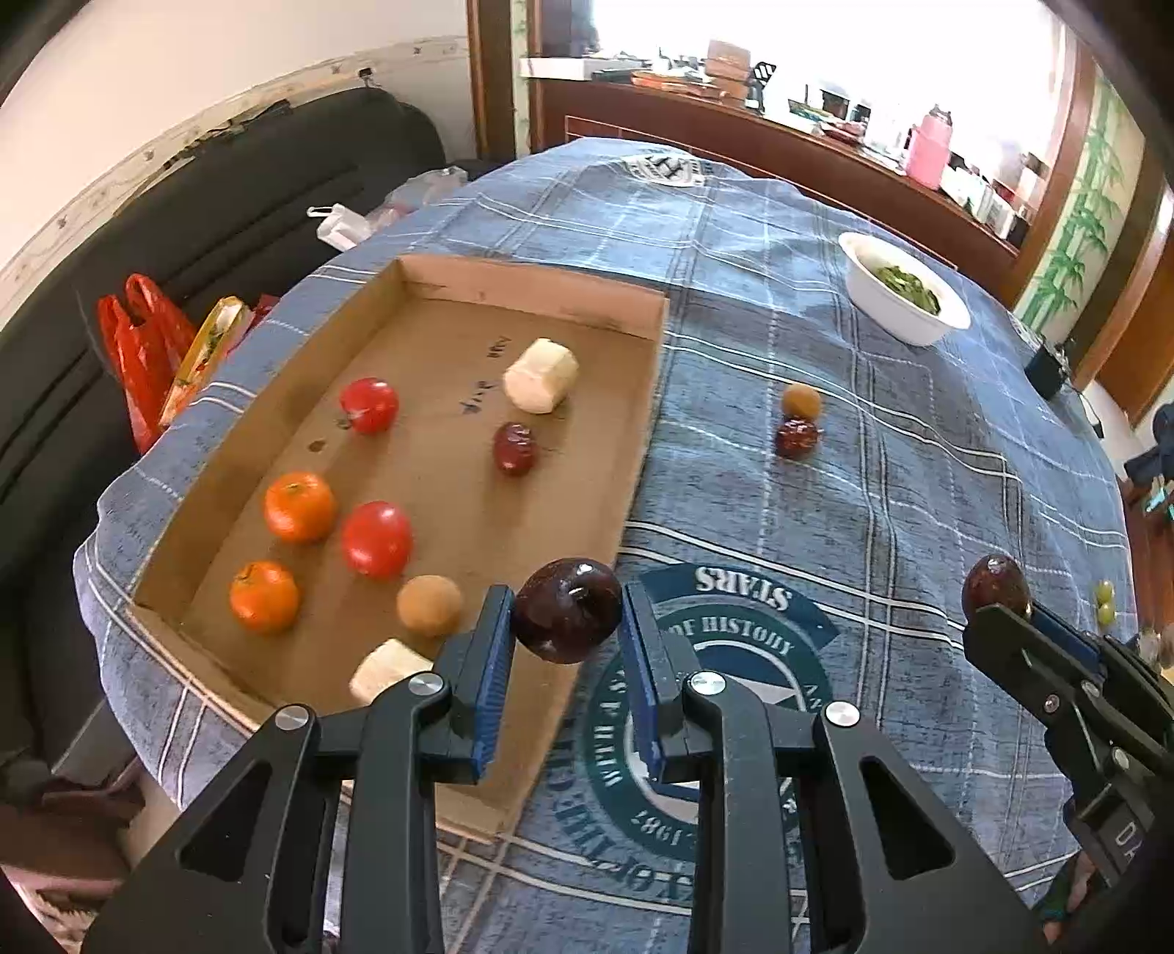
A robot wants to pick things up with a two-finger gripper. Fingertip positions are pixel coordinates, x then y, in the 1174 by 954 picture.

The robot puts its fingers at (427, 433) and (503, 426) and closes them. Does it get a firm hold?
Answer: No

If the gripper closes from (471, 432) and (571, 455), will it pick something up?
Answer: Yes

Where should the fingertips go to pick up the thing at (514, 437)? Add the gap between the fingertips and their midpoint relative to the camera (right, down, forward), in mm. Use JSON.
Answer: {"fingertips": [[474, 459], [555, 454]], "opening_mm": 42, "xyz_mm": [-26, -12, 231]}

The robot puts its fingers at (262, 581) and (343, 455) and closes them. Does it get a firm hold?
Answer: No

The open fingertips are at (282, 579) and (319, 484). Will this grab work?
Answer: No

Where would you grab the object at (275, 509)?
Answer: [[271, 558], [349, 481]]

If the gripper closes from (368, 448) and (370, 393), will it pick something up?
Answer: Yes

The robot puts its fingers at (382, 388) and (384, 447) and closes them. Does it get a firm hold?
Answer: Yes

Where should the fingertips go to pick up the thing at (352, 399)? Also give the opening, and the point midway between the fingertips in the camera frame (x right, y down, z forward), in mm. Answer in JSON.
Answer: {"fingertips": [[336, 437], [417, 398]], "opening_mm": 52, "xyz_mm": [-107, -36, 240]}

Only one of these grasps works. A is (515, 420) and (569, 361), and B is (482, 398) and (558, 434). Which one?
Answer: A

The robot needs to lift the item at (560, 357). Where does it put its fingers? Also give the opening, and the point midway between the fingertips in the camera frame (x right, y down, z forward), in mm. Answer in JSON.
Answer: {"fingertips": [[486, 368], [595, 423]], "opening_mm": 75, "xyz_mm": [-15, -49, 252]}

